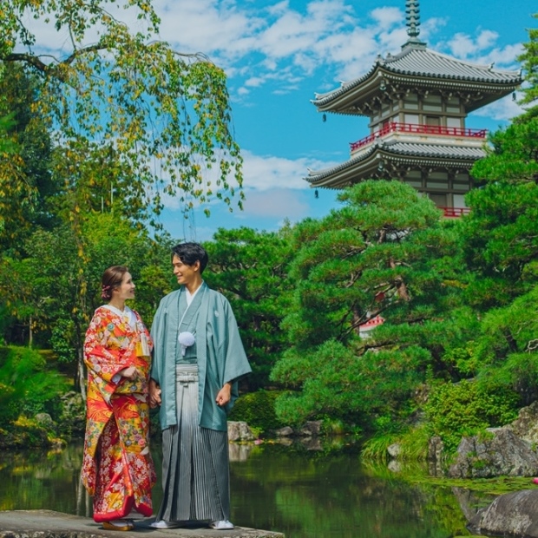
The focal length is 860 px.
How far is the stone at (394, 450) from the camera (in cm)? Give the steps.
Opposite edges: (393, 442), (394, 459)
Physical size ≈ 24.5 cm
Size in the image = √((394 − 393)² + (459 − 442)²) = 17 px
Depth = focal length × physical size / size in the image = 860 × 24.5 / 17 = 1239.4 cm
